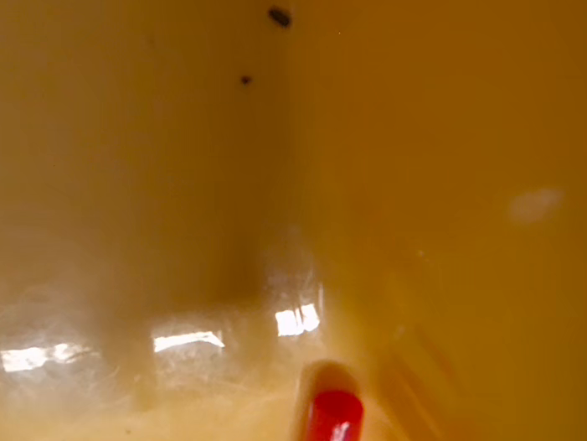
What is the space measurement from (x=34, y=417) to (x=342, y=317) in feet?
0.220

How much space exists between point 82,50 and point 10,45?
11 mm

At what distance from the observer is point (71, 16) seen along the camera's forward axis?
0.089 meters

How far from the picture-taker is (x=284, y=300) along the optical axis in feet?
0.368

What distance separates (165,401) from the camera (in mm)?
115

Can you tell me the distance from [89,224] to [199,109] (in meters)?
0.028

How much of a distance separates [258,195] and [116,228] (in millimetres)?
27

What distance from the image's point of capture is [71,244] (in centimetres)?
10.0

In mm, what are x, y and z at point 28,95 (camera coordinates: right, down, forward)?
(-44, -19, 91)

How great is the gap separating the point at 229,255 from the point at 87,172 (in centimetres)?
2.9

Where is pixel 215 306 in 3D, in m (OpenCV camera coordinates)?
(-0.016, 0.016, 0.110)

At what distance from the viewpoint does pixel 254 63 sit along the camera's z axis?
0.319ft

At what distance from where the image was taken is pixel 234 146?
0.331 feet

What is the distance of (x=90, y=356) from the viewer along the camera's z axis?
10.8cm

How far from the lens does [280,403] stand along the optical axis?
0.120 m

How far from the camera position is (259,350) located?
115mm

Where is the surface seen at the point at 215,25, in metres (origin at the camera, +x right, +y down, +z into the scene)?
(-0.013, -0.029, 0.094)
